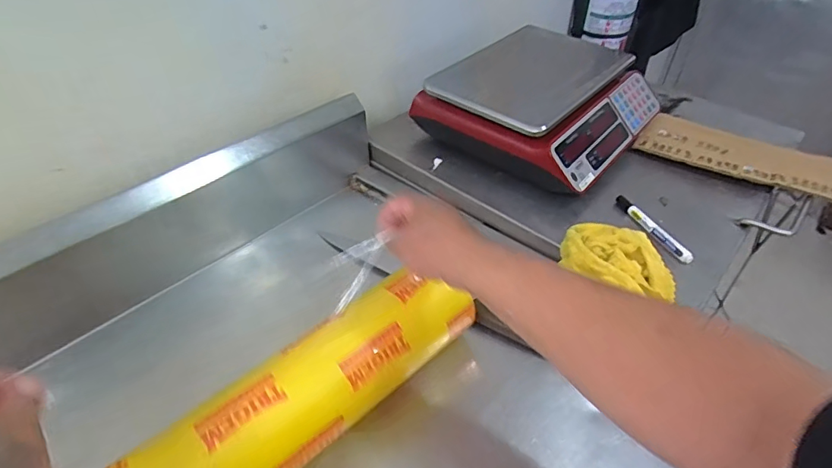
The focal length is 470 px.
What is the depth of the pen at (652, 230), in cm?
67.1
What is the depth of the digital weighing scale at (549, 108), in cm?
82.3
